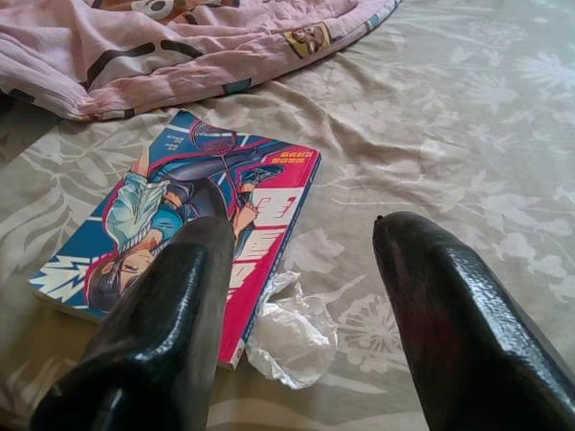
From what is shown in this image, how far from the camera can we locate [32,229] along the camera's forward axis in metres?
0.30

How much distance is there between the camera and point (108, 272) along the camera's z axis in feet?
0.89

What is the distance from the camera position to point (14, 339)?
0.27 meters

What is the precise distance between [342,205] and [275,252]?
0.08m

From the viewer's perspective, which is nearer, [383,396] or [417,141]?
[383,396]

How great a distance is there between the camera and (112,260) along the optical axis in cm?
27.6

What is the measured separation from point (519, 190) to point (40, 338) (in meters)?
0.41

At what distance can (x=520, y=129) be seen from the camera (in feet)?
1.37

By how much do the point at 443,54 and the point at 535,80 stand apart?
12.0 cm

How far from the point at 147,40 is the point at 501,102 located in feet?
1.37

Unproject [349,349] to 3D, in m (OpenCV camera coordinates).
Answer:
(0.040, 0.088, 0.253)

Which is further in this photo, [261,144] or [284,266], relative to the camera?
[261,144]

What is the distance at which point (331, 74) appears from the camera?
47.5 cm

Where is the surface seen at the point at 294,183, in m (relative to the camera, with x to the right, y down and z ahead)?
(0.005, -0.027, 0.333)

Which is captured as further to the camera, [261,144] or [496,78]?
[496,78]

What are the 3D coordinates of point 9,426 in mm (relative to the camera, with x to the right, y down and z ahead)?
(-190, 144, 268)

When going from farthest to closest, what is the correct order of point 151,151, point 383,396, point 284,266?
point 151,151, point 284,266, point 383,396

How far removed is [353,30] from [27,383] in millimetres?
523

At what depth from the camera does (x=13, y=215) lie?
1.017 feet

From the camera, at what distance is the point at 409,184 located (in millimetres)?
354

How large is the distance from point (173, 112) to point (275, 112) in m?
0.11

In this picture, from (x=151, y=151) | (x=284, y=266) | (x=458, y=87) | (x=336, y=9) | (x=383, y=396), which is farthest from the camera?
(x=336, y=9)

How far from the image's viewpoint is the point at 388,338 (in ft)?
0.85
